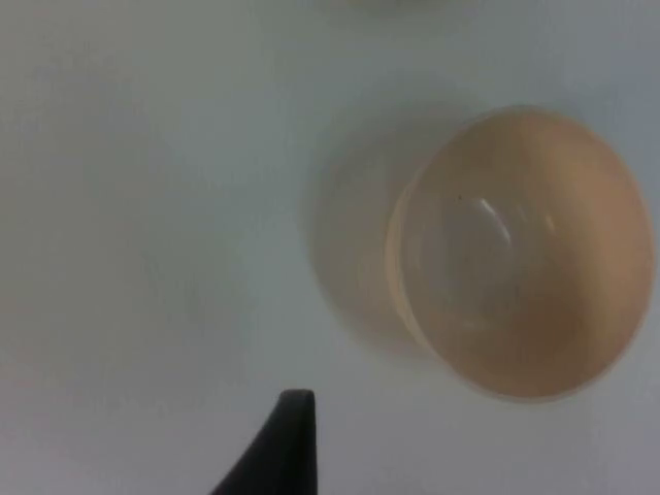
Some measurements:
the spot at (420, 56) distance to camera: 37cm
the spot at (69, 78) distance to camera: 32cm
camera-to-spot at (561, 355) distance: 34cm
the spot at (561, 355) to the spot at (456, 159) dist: 12cm
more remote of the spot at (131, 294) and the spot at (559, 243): the spot at (559, 243)
